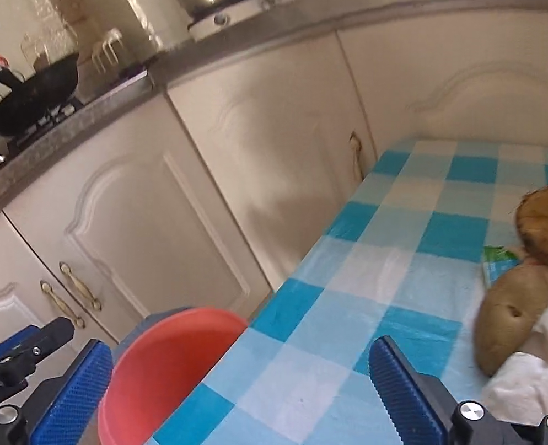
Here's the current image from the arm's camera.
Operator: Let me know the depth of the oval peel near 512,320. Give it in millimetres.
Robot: 151 mm
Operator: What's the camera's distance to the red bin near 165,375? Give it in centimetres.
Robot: 43.6 cm
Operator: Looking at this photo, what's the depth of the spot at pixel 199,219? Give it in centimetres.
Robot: 77.9 cm
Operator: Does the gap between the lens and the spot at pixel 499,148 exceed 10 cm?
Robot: Yes
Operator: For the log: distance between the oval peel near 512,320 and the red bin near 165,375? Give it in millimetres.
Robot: 441 mm
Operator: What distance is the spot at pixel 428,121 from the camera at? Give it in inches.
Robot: 15.7 in
